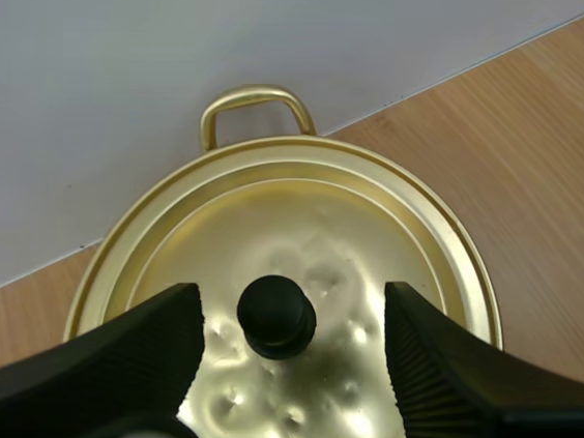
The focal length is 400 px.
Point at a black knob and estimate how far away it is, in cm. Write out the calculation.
Location: (275, 315)
Edge pixels: (257, 278), (295, 355)
Size in pixels = sqrt((295 - 257)**2 + (355 - 278)**2) = 86 px
True size ~ 3.2 cm
Distance from the camera = focal length * true size / size in pixels = 400 * 3.2 / 86 = 14.9 cm
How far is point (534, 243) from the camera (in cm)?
25.0
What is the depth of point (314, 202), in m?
0.186
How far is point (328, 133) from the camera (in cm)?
28.5
